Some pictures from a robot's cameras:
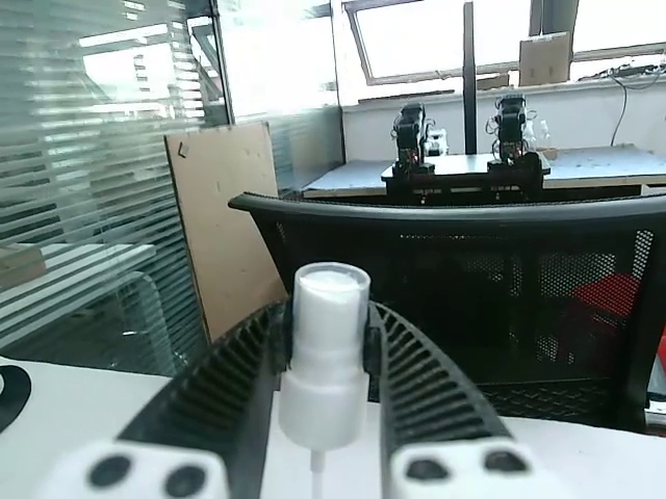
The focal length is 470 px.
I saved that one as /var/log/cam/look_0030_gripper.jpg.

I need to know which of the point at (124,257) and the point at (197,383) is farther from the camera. That would be the point at (124,257).
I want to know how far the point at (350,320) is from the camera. Around 12.8 cm.
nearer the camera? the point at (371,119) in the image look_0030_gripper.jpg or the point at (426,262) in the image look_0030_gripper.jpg The point at (426,262) in the image look_0030_gripper.jpg is nearer.
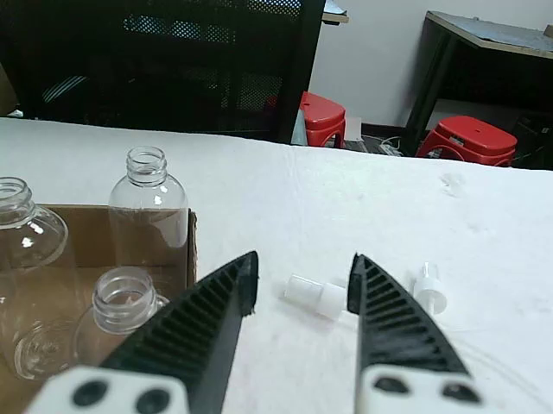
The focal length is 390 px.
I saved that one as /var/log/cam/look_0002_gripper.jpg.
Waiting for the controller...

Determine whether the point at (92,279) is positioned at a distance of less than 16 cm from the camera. no
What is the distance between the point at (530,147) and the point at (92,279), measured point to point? ~207.2 cm
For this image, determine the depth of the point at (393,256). Somewhere near 38.1 cm.
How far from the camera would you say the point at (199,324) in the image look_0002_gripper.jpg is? Close to 9.8 cm.
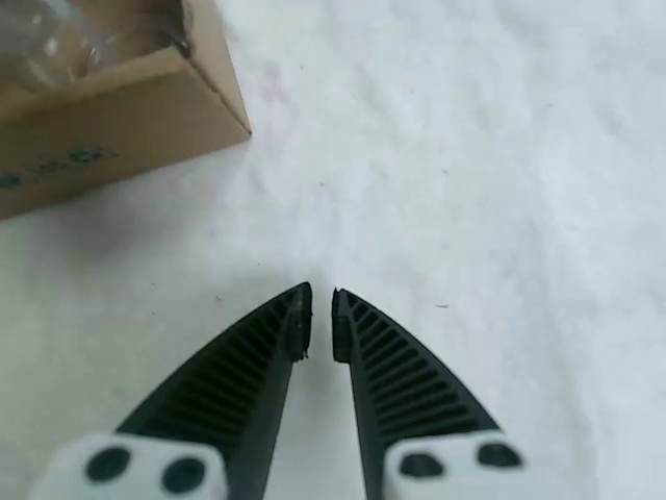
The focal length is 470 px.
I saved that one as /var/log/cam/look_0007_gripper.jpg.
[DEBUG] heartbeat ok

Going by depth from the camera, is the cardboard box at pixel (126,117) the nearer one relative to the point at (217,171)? yes
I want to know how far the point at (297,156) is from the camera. I'd say 19.1 cm.
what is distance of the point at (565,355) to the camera 17.4 cm.
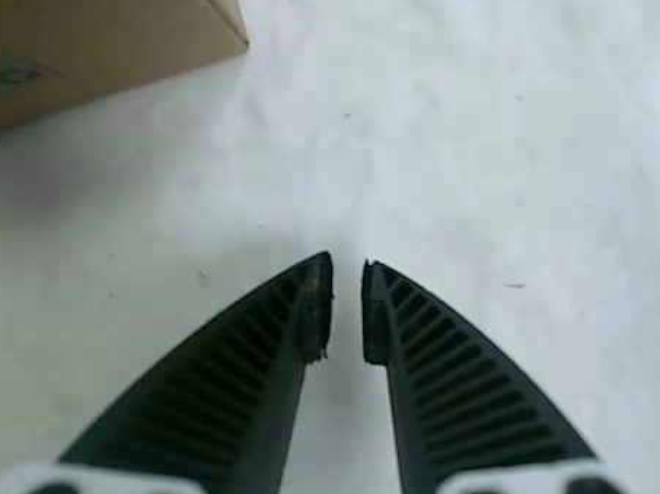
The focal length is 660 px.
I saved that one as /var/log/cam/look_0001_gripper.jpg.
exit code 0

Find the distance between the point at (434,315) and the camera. It's about 12.1 cm away.
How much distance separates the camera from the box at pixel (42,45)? Estimated at 15.0 cm.
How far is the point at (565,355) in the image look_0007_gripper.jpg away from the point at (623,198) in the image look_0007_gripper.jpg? Estimated: 6.4 cm.
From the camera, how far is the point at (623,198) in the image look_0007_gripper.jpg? The point at (623,198) in the image look_0007_gripper.jpg sits about 18.1 cm away.
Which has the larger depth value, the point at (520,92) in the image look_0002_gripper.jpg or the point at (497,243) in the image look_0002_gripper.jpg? The point at (520,92) in the image look_0002_gripper.jpg is the farther one.
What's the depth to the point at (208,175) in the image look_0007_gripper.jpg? About 19.2 cm from the camera.
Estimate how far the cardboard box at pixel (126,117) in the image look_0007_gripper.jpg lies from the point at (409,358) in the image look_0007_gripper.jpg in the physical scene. Around 10.8 cm, point to point.
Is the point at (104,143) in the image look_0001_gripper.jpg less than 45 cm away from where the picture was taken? yes
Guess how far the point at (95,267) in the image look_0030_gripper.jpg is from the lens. About 92.2 cm.
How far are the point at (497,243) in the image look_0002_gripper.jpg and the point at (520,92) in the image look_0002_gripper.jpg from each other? About 194.3 cm.
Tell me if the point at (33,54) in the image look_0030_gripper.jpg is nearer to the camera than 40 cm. no
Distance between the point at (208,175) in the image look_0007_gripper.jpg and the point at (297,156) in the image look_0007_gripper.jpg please approx 3.7 cm
